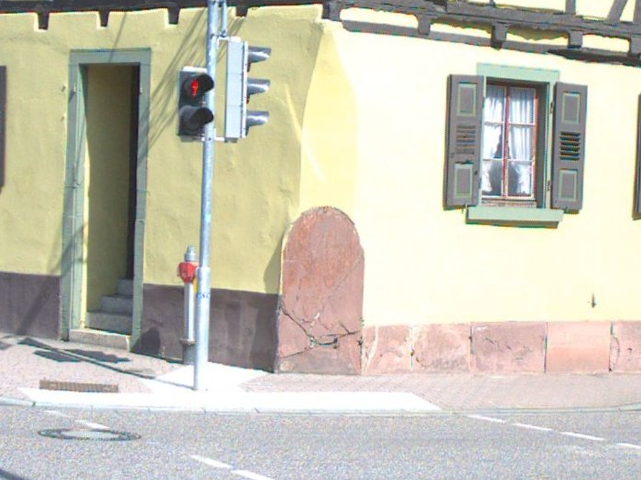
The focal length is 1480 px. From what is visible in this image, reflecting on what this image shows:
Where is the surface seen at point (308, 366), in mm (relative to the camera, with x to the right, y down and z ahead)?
(-136, 1339, 16427)

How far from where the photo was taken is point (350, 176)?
52.8 feet

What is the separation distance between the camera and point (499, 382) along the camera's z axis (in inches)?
629

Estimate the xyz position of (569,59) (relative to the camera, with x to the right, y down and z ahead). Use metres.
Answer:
(2.87, -1.99, 17.07)

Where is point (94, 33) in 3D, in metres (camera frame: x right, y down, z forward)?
(-2.79, -2.43, 18.29)

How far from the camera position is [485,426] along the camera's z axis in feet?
42.3

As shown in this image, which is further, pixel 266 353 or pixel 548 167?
pixel 548 167

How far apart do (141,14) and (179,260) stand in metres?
2.71

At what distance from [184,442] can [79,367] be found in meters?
4.62

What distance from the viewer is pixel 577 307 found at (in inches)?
682

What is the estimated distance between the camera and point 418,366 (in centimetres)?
1605

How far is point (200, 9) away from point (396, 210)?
3.09 m

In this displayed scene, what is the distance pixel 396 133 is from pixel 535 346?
2927mm

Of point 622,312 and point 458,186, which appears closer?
point 458,186

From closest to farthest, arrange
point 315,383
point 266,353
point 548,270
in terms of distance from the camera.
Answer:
1. point 315,383
2. point 266,353
3. point 548,270

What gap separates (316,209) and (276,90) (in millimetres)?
1512

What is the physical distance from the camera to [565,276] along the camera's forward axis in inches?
679

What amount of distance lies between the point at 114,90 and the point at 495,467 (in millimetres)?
9200

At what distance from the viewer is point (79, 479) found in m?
8.90

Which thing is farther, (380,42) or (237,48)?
(237,48)

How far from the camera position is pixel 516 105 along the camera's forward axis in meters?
16.5

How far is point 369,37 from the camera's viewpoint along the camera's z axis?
1597 centimetres

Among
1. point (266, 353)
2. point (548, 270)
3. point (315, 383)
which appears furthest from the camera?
point (548, 270)
